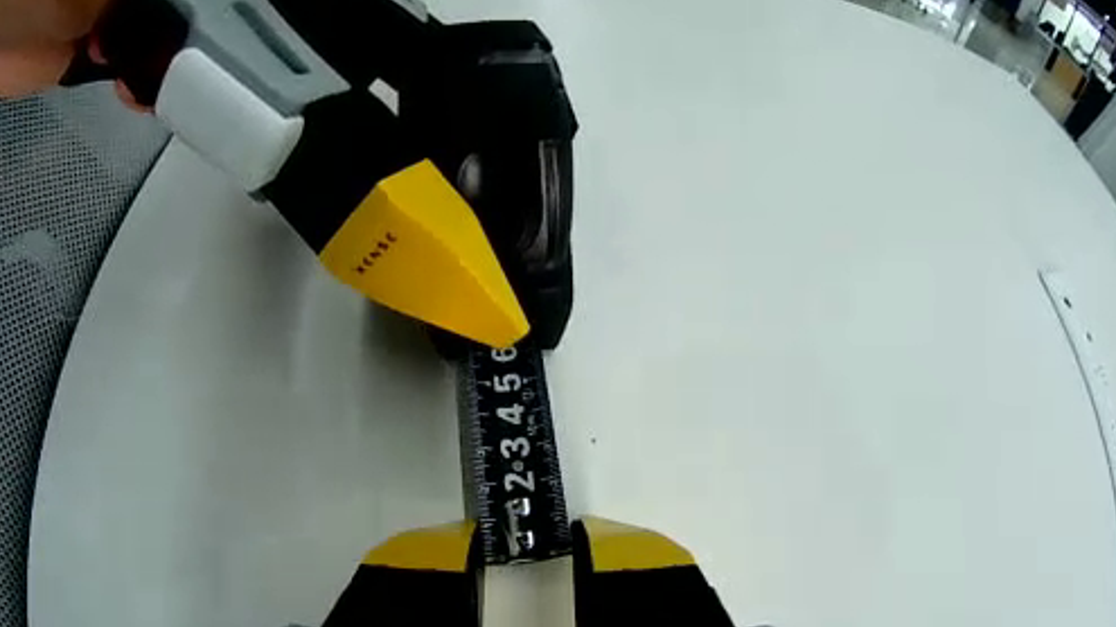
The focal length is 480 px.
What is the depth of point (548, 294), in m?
0.132
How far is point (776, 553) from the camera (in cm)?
11.5
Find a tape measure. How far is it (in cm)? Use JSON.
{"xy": [508, 431], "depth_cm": 12.2}
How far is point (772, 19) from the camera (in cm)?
34.0
